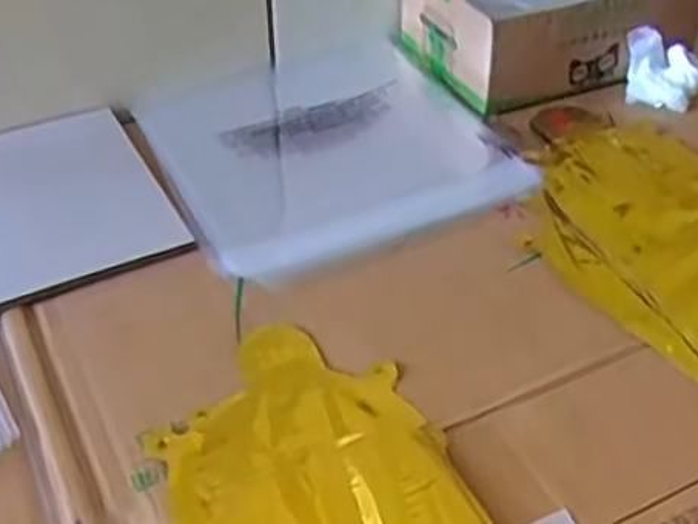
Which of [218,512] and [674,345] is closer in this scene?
[218,512]

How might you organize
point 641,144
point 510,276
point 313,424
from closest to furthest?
point 313,424, point 510,276, point 641,144

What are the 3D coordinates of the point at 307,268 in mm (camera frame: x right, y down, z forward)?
(-24, 4, 528)

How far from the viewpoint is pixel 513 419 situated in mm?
447

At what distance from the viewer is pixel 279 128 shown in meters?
0.63

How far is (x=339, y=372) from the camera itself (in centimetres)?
47.0

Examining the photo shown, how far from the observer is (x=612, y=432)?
444mm

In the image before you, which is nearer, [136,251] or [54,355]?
[54,355]

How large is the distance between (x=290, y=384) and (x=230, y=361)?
1.38 inches

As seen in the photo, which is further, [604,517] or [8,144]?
[8,144]

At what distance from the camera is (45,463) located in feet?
1.42

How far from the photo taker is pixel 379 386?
45.9cm

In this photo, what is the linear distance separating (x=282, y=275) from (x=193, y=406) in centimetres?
10.1

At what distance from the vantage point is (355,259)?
0.53m

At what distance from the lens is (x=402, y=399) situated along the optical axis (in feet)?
1.49

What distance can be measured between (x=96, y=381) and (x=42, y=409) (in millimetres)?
29

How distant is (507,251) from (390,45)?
0.839 feet

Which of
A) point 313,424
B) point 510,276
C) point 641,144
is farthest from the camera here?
point 641,144

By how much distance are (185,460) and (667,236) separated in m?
0.31

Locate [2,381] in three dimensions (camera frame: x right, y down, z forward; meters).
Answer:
(-0.174, 0.060, 0.471)

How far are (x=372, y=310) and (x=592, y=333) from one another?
0.12 m

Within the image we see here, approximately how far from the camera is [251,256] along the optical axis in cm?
53.7

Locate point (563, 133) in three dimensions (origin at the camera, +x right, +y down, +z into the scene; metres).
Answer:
(0.143, -0.086, 0.625)
